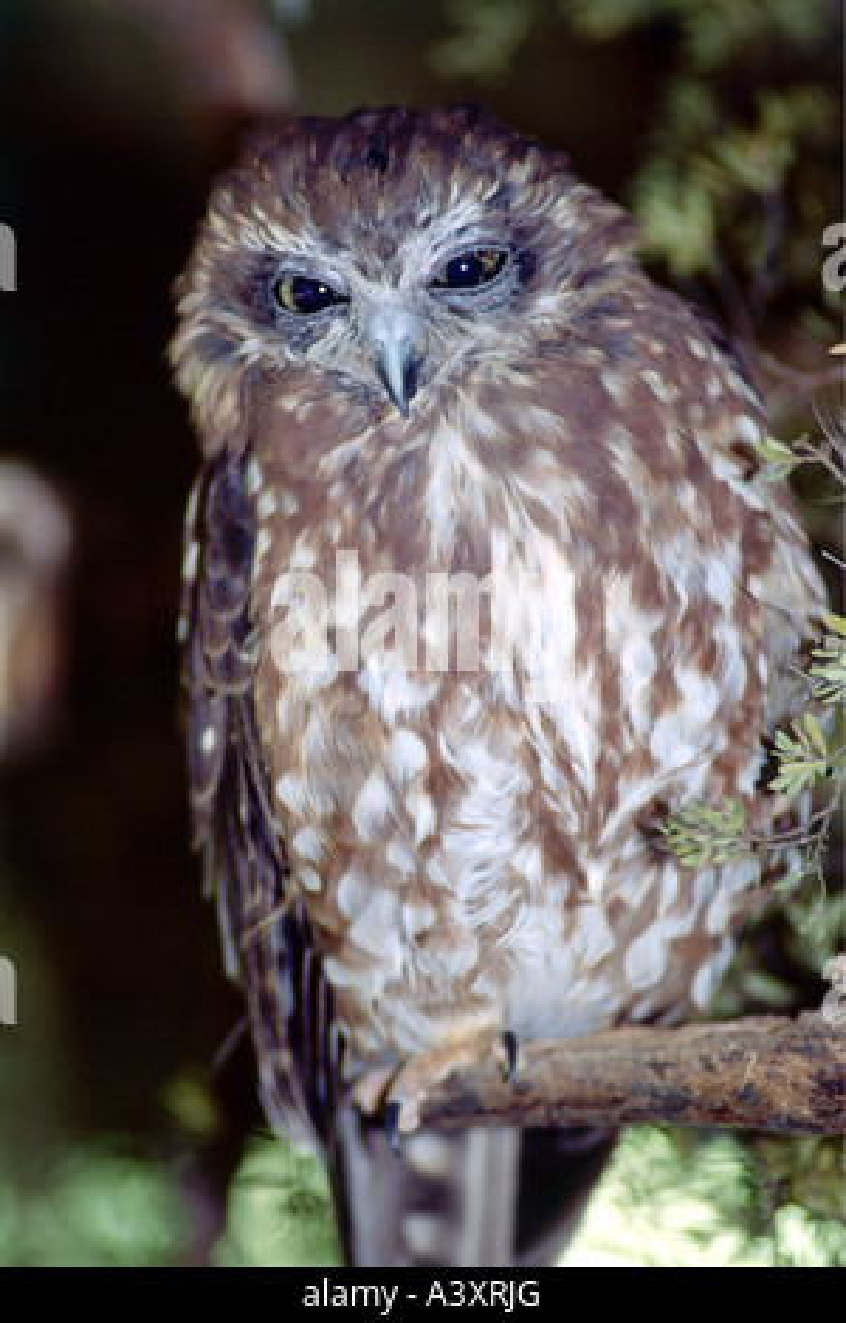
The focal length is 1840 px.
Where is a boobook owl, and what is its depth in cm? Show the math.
Position in the image: (461, 641)
Endpoints: (452, 108), (477, 1259)
Size in the image = sqrt((477 - 452)**2 + (1259 - 108)**2) = 1151 px
Actual size ~ 25.5 cm
Distance = focal length * actual size / size in the image = 1840 * 25.5 / 1151 = 40.8 cm
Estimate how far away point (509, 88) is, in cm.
42.5
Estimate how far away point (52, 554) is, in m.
0.452
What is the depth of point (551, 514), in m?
0.402
